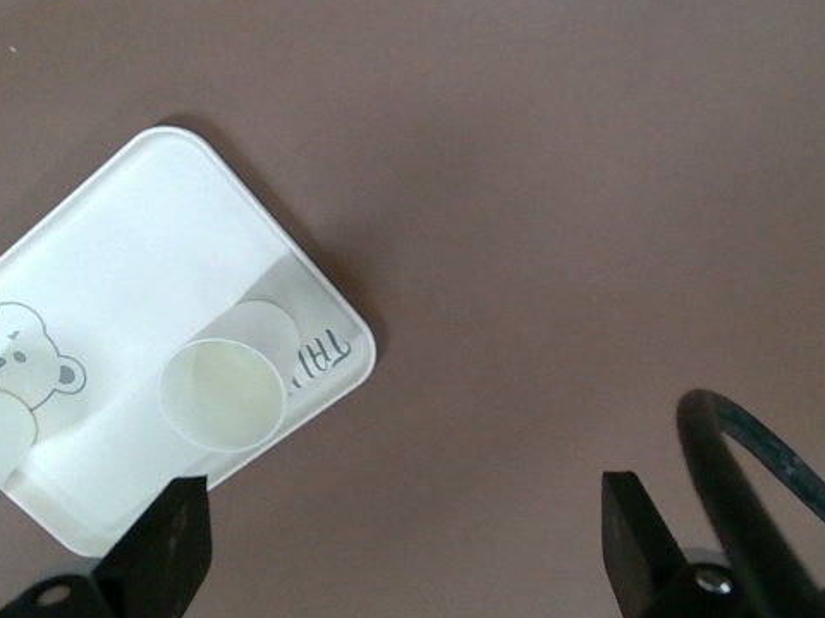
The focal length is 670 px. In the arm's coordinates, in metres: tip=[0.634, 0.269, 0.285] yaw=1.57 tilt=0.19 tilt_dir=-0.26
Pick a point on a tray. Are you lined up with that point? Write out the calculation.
Tray: at (121, 273)
Where the gripper would land: (448, 202)
Error right in the image ≈ -0.224 m
Error up in the image ≈ -0.048 m
Image right, in the arm's axes = (cos(yaw), sin(yaw)) = (cos(1.57), sin(1.57)) = (0.001, 1.000)
Image up, in the arm's axes = (-sin(yaw), cos(yaw)) = (-1.000, 0.001)
Move = error right · image right + error up · image up = -0.224 · (0.001, 1.000) + (-0.048) · (-1.000, 0.001) = (0.048, -0.224) m
Goal = tip + move = (0.634, 0.269) + (0.048, -0.224) = (0.682, 0.045) m
Distance to move = √(0.048² + (-0.224)²) = 0.229 m
Lined up (within 0.02 m)? 0.229 ≥ 0.02, so no
